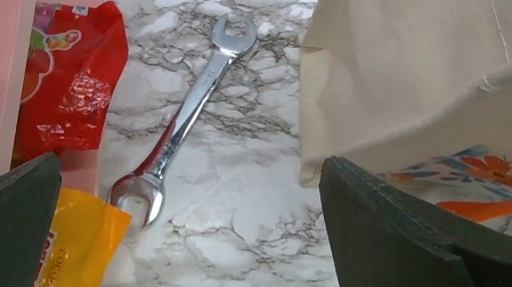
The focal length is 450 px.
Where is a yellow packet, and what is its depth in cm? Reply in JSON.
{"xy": [89, 227], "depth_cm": 31.7}
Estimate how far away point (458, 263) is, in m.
0.072
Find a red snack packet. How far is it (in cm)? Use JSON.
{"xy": [79, 50], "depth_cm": 34.5}
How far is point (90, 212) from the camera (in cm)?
31.8
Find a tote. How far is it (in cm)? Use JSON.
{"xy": [437, 49], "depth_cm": 20.8}
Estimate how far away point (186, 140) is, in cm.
40.6
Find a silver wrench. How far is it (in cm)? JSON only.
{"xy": [143, 183], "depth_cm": 39.0}
